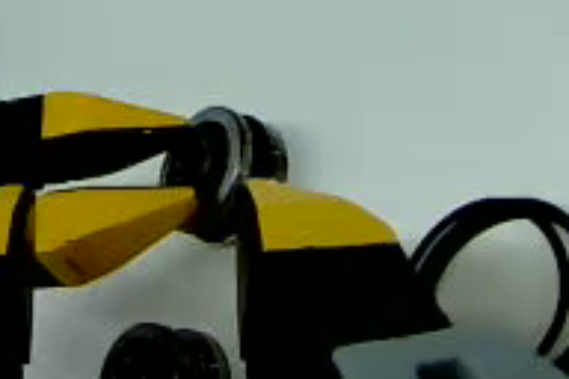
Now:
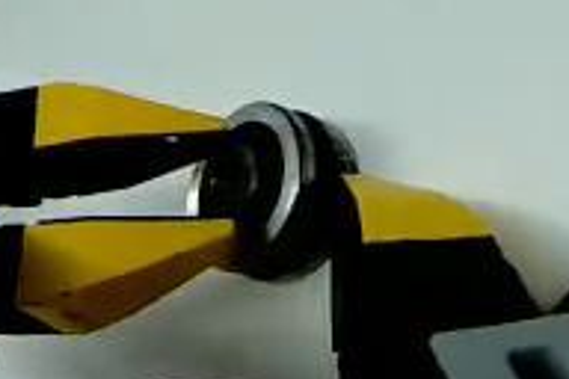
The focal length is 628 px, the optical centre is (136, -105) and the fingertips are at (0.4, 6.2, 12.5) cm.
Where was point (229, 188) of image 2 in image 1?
[188, 167]
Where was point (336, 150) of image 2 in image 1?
[272, 145]
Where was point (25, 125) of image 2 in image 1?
[33, 124]
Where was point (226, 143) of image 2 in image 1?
[188, 135]
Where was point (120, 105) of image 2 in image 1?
[108, 107]
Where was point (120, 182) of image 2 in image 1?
[109, 170]
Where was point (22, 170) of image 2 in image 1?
[32, 160]
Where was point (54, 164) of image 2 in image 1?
[56, 152]
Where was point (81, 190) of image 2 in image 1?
[80, 177]
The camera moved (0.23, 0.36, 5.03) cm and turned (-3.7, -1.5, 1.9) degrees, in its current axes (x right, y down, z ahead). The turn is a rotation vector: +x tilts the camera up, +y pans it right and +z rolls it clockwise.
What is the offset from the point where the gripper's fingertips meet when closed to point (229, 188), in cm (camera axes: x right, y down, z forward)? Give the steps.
In image 1: (188, 167)
Lens distortion: large, but it has little effect on this depth
Without the rotation = (188, 167) rotated by (3.7, 1.5, -1.9) degrees = (211, 119)
Shift in y = 119 - 188 = -69 px
Pixels from centre = 119 - (-105) = 224 px
Depth = (focal length * move down - pixels from centre * move ahead) / shift = (628 * 0.36 - 224 * 5.03) / (-69) = (226.08 - 1126.72) / (-69) = -900.64 / (-69) = 13.1 cm
Right of the camera ≈ 2.1 cm
Down from the camera ≈ 6.7 cm
From the fingertips = (right, down, depth) - fingertips = (2.1, 6.7, 13.1) - (0.4, 6.2, 12.5) = (1.7, 0.5, 0.6) cm
Between the fingers? maybe
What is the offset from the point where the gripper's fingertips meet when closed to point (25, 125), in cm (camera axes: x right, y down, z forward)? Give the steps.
In image 1: (33, 124)
Lens distortion: large, but it has little effect on this depth
Without the rotation = (33, 124) rotated by (3.7, 1.5, -1.9) degrees = (59, 81)
Shift in y = 81 - 125 = -44 px
Pixels from centre = 81 - (-105) = 186 px
Depth = (focal length * move down - pixels from centre * move ahead) / shift = (628 * 0.36 - 186 * 5.03) / (-44) = (226.08 - 935.58) / (-44) = -709.5 / (-44) = 16.1 cm
Right of the camera ≈ -3.0 cm
Down from the camera ≈ 6.3 cm
From the fingertips = (right, down, depth) - fingertips = (-3.0, 6.3, 16.1) - (0.4, 6.2, 12.5) = (-3.4, 0.1, 3.6) cm
Between the fingers? no
